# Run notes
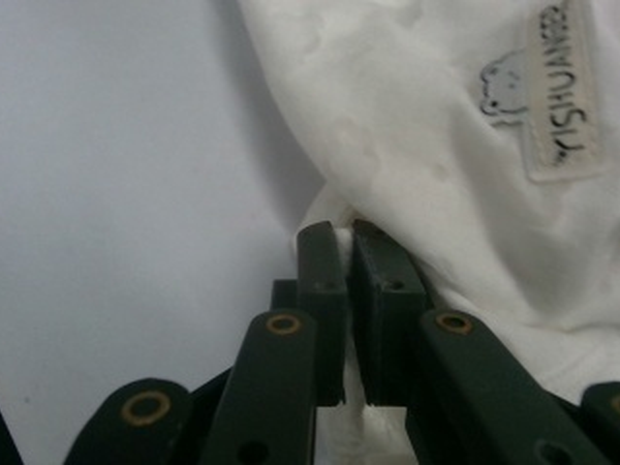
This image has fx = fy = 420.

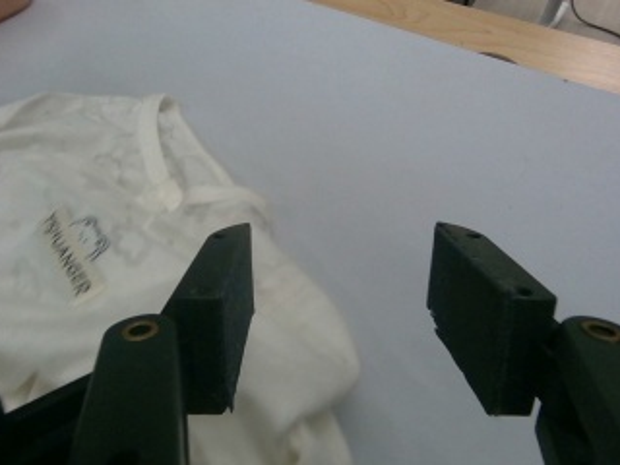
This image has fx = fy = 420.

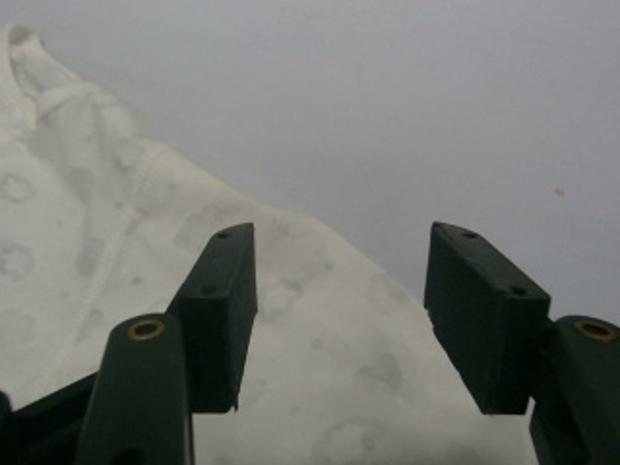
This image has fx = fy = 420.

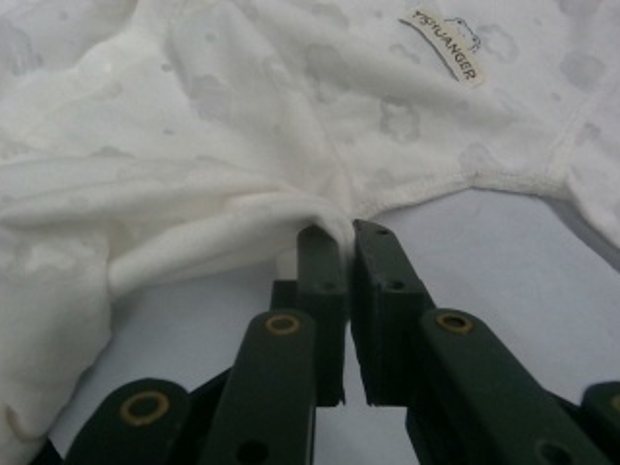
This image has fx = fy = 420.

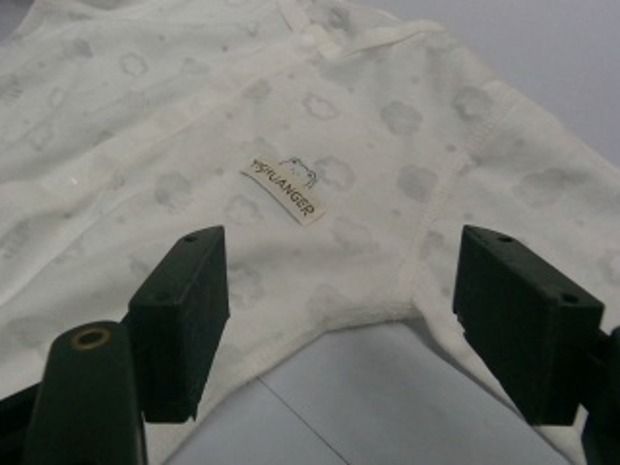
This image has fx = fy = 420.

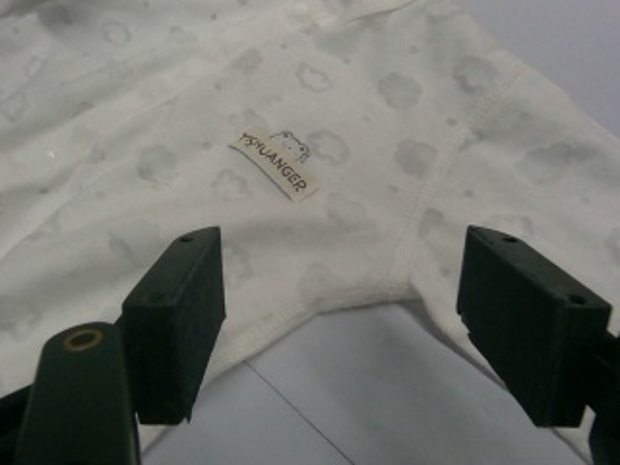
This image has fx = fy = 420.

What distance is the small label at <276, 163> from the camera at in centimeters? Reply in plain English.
The camera is 15.8 centimetres from the small label at <276, 163>.

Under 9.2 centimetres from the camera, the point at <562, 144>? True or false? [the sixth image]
false

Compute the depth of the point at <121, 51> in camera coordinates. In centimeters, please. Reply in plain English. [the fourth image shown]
15.2 centimetres from the camera.

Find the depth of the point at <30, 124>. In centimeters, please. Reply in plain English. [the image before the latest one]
Somewhere near 19.4 centimetres.

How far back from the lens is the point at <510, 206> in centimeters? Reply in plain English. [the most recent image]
15.0 centimetres.

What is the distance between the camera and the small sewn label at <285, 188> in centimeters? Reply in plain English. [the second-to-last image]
Close to 16.8 centimetres.

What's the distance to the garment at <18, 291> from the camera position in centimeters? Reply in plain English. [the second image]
18.5 centimetres or so.

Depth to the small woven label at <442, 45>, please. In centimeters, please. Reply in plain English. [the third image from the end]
16.1 centimetres.

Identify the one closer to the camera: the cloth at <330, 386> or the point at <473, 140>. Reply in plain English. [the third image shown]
Pretty sure it's the cloth at <330, 386>.

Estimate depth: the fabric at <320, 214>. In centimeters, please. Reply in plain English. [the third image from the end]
It's roughly 10.7 centimetres from the lens.

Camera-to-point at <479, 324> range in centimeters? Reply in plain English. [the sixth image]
About 9.0 centimetres from the camera.

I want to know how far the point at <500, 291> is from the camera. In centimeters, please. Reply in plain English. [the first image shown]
Depth: 9.8 centimetres.

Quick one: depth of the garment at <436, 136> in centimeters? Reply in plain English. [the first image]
It's roughly 10.8 centimetres from the lens.

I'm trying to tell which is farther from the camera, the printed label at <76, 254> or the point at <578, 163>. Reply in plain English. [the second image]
It would be the point at <578, 163>.

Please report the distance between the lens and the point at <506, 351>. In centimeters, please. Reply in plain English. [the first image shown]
6.4 centimetres.

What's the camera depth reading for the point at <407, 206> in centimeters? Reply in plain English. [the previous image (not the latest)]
About 16.4 centimetres.

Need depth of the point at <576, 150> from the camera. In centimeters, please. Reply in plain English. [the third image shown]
18.8 centimetres, roughly.

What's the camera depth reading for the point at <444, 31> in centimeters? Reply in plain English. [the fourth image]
It's 16.3 centimetres away.

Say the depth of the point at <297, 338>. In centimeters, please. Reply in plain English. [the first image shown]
Somewhere near 6.8 centimetres.

